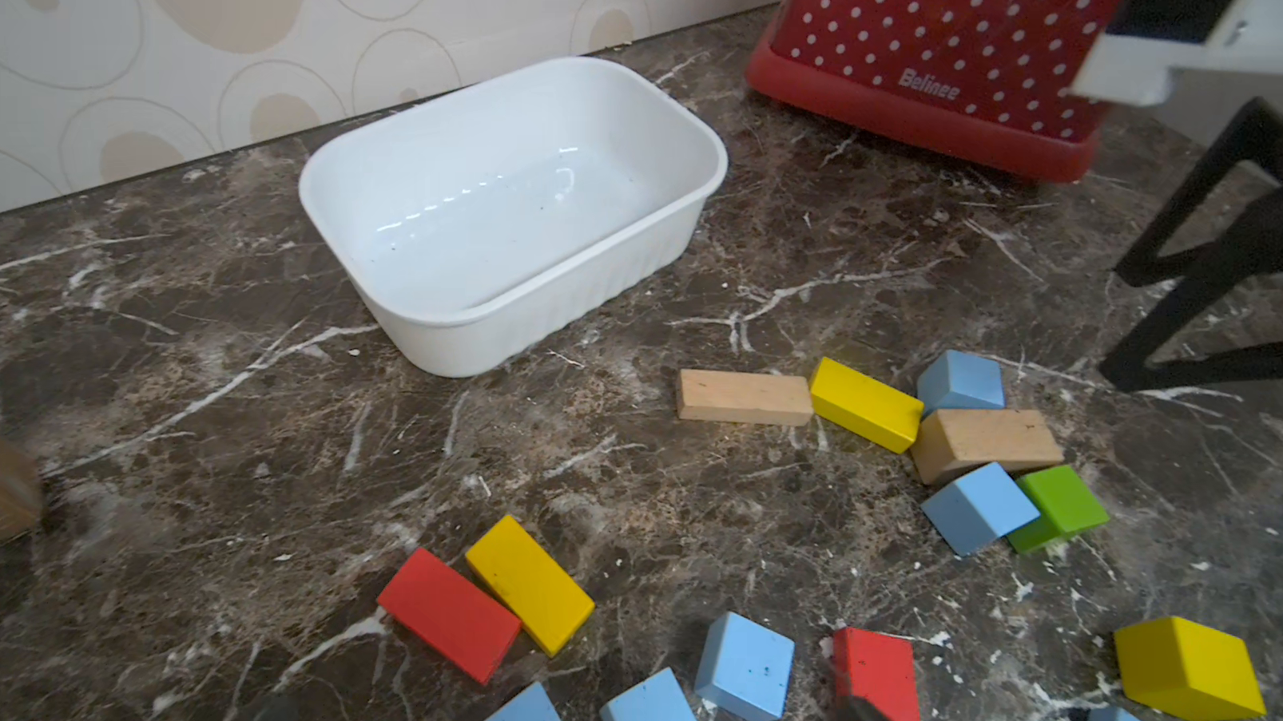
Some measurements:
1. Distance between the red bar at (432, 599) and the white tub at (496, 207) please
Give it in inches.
10.5 in
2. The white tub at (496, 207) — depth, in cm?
39.1 cm
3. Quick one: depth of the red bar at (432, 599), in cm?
24.3 cm
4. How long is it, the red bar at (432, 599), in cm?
6.0 cm
